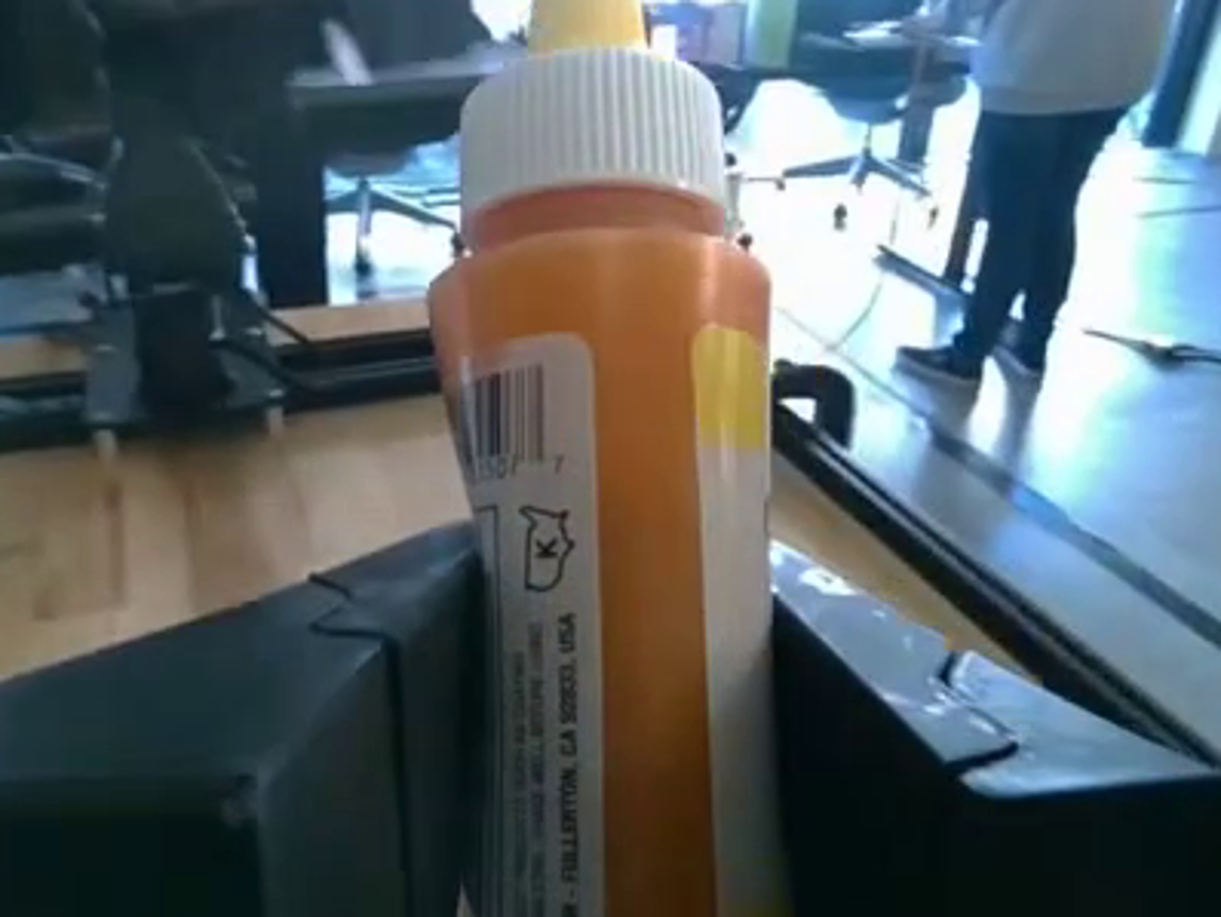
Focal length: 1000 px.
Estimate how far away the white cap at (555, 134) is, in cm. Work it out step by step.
True size ≈ 2.4 cm
Opposite edges: (462, 142), (719, 121)
Size in the image = √((719 − 462)² + (142 − 121)²) = 258 px
Depth = focal length × true size / size in the image = 1000 × 2.4 / 258 = 9.3 cm
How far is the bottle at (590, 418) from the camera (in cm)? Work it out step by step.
True size ≈ 2.8 cm
Opposite edges: (452, 423), (768, 412)
Size in the image = √((768 − 452)² + (423 − 412)²) = 316 px
Depth = focal length × true size / size in the image = 1000 × 2.8 / 316 = 8.9 cm
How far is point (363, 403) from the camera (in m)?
0.699
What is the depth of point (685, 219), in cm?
8.6
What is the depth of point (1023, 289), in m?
2.602
